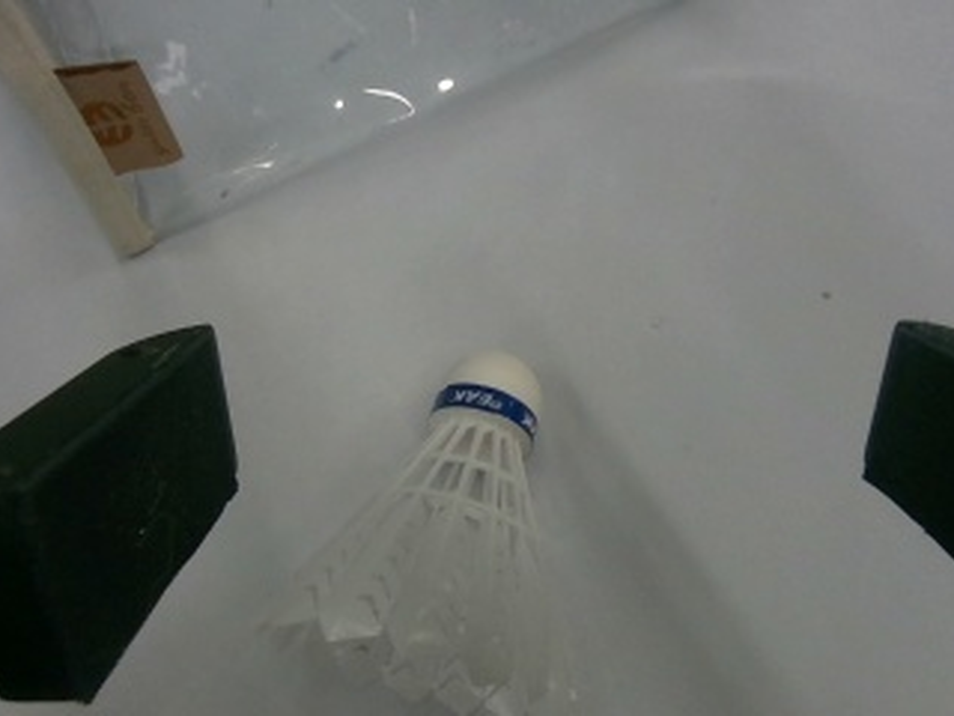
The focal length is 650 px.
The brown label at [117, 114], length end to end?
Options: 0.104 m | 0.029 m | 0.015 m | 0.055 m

0.029 m

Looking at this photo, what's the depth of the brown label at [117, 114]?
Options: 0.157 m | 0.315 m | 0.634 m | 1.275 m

0.157 m

